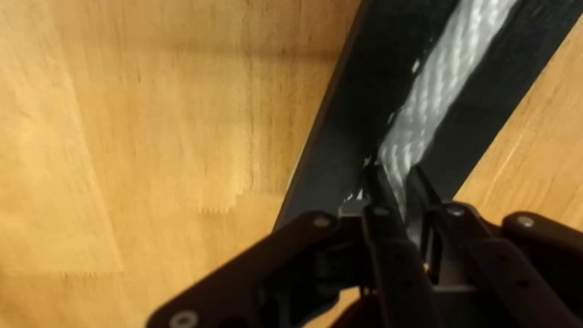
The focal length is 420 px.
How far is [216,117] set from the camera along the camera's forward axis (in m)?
0.222

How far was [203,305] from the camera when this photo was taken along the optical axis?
3.55 inches

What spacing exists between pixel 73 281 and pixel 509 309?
0.988 ft

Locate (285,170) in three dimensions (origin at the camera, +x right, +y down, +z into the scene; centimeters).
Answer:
(-0.3, 0.4, 24.4)

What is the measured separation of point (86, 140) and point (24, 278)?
13.6 cm

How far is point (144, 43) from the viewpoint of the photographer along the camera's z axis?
0.198 meters

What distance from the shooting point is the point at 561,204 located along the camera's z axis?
26.0cm

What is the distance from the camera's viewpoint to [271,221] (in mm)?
269

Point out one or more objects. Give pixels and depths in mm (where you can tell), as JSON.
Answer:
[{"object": "bar", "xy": [375, 66], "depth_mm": 145}, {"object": "rope", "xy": [460, 50]}]

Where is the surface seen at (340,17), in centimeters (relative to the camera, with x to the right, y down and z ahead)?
(2.3, -6.7, 18.9)

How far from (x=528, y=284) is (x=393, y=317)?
0.108 feet

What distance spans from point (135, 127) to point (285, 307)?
0.154 metres

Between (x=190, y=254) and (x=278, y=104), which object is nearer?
(x=278, y=104)

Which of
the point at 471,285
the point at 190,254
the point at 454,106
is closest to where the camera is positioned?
the point at 471,285

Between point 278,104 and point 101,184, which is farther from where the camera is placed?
point 101,184

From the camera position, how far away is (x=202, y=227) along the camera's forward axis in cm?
27.3

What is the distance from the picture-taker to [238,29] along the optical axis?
0.193 metres

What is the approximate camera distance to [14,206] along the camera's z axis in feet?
0.857
